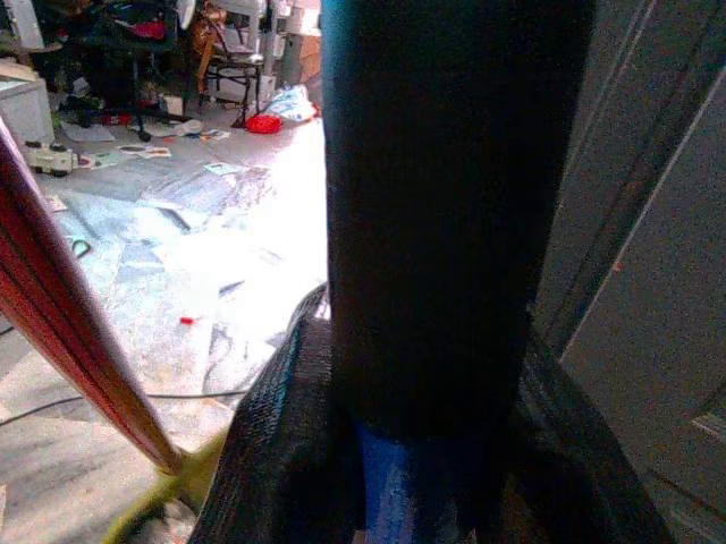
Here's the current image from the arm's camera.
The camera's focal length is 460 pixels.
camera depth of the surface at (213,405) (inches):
41.9
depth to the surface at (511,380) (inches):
2.4
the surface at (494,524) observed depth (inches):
2.5
